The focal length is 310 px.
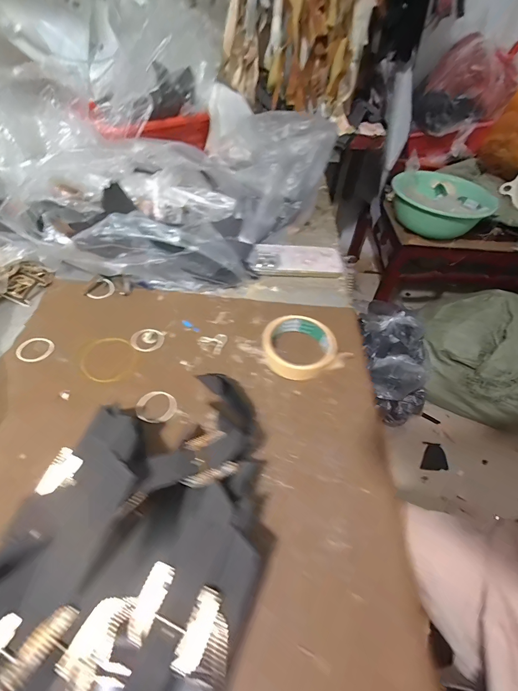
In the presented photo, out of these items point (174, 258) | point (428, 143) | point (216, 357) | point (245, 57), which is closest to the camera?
point (216, 357)

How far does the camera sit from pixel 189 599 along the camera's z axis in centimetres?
22.5

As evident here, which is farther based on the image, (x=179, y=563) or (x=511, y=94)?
(x=511, y=94)

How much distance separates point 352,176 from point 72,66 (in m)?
0.99

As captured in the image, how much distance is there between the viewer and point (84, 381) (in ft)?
1.25

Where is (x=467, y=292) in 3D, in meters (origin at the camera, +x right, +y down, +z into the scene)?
(0.943, -0.239, 1.419)

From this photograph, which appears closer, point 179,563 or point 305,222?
point 179,563

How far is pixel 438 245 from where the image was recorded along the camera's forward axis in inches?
41.95

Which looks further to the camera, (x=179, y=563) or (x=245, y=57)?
(x=245, y=57)

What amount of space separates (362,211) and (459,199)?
1.550 ft

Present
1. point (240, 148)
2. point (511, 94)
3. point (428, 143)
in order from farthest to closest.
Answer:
point (428, 143)
point (511, 94)
point (240, 148)

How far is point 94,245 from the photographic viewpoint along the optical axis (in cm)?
42.9

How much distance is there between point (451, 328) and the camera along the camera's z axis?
1049mm

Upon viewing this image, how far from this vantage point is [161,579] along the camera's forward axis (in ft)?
0.76

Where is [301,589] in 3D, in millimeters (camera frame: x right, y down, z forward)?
(36, 205, 264)

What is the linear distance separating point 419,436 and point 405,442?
63 millimetres

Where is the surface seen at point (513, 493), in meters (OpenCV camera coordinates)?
(0.816, 0.474, 1.006)

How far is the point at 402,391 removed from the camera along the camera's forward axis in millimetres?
1016

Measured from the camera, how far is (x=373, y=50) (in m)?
1.01

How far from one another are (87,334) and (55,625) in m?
0.31

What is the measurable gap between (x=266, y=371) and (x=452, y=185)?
108.9 cm

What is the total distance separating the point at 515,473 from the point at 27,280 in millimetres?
1440

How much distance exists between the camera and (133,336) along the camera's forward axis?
425 millimetres
